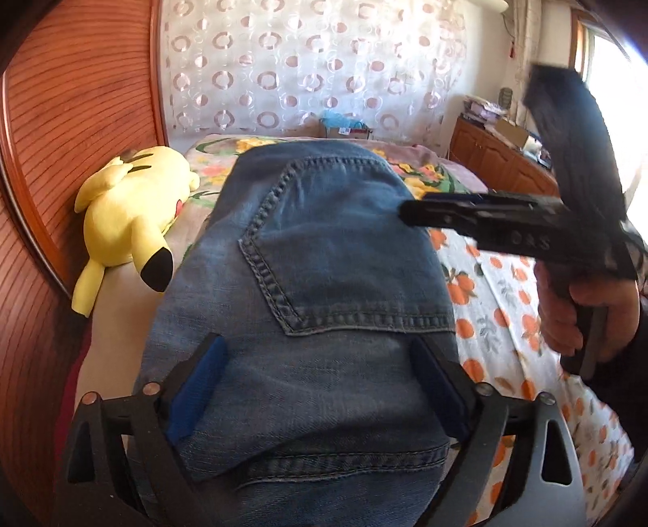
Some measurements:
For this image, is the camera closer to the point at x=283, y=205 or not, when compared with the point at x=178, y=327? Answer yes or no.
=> No
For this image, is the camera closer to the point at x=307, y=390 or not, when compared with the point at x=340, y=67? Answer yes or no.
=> Yes
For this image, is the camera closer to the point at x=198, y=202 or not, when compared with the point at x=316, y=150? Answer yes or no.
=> No
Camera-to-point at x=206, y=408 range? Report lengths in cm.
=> 8.3 cm.
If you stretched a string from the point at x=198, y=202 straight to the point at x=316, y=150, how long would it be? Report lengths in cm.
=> Estimated: 49.5 cm.
